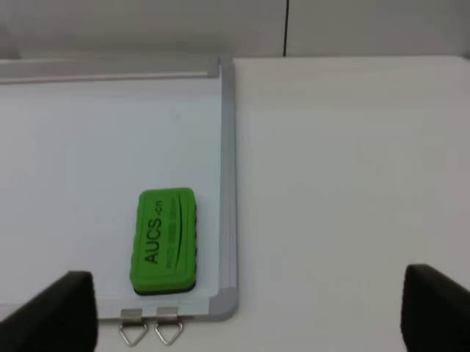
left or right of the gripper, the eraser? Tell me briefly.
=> I'm going with left.
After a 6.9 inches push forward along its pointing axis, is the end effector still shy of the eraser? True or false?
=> True
